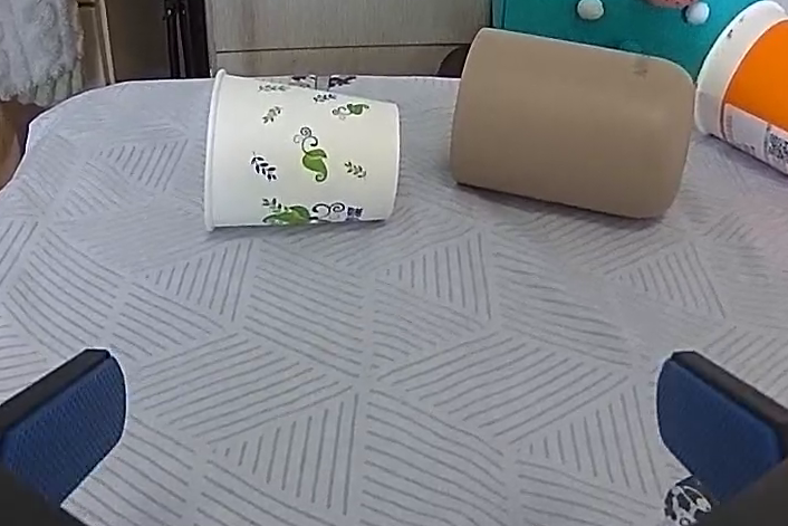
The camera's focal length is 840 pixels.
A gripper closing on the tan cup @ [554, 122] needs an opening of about 7.3 centimetres.
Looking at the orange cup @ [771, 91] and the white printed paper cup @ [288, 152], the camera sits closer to the white printed paper cup.
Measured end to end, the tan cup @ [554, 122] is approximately 10.5 centimetres.
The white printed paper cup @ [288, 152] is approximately 8.0 centimetres in width.
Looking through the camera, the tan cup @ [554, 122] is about 36.2 centimetres away.
